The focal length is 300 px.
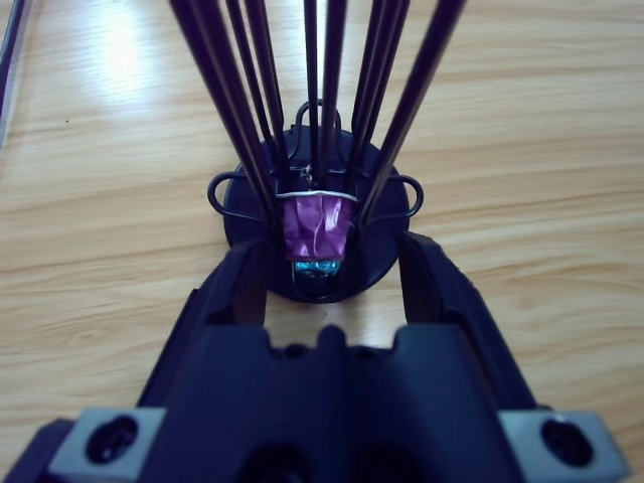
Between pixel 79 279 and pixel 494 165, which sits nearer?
pixel 79 279

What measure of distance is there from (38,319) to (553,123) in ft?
1.15

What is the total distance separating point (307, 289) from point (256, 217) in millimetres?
50

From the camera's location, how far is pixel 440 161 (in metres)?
0.20

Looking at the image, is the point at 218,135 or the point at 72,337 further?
the point at 218,135

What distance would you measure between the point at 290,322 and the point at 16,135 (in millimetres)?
216

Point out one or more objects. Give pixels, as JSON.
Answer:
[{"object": "purple capsule", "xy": [316, 227]}]

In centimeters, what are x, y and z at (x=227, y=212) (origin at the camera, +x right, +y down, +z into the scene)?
(-5.7, -2.4, 16.7)

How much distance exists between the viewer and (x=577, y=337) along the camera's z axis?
0.18 m

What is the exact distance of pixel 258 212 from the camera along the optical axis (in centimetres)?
17.2

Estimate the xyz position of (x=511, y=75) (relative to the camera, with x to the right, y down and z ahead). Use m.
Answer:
(0.132, -0.131, 0.216)

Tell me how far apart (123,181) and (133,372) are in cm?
11.3

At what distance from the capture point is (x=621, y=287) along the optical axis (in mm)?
187

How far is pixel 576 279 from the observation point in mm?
186

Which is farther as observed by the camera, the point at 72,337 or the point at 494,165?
the point at 494,165

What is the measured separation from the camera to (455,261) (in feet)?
0.60

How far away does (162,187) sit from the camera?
18.4 centimetres

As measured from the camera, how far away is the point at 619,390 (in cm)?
17.2
